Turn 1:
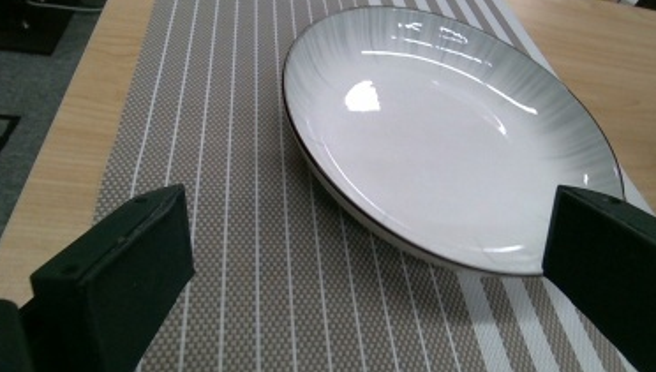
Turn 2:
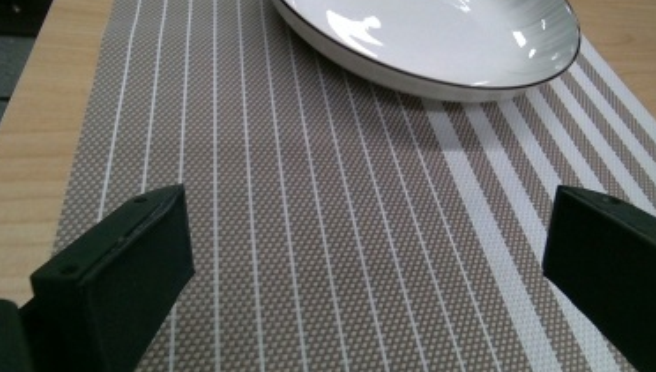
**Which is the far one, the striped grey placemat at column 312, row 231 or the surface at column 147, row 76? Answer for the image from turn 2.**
surface at column 147, row 76

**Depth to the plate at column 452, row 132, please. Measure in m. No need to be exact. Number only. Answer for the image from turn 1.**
0.23

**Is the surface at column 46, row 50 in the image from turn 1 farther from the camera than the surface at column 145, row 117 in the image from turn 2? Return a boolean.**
True

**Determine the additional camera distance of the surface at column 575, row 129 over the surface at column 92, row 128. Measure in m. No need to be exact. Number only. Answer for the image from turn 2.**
0.05

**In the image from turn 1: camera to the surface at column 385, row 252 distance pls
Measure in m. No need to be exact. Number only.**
0.17

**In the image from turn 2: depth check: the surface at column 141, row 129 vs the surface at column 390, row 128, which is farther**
surface at column 390, row 128

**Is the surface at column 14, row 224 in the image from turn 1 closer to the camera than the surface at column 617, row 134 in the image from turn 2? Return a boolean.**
True

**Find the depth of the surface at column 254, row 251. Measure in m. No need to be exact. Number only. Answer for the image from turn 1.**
0.16

